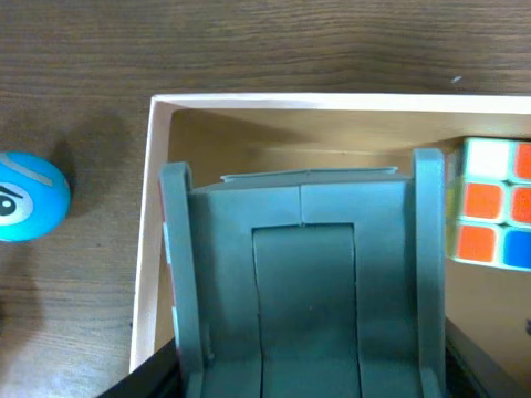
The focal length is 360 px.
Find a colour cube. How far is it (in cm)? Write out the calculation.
Pixel: (526, 186)
Endpoints: (518, 270), (528, 141)
Span in the image = sqrt((528 - 518)^2 + (270 - 141)^2) = 129 px
Actual span: about 5.6 cm
Depth = focal length * actual span / span in the image = 360 * 5.6 / 129 = 15.6 cm
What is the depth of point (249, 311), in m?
0.069
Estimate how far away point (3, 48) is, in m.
0.287
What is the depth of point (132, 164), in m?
0.260
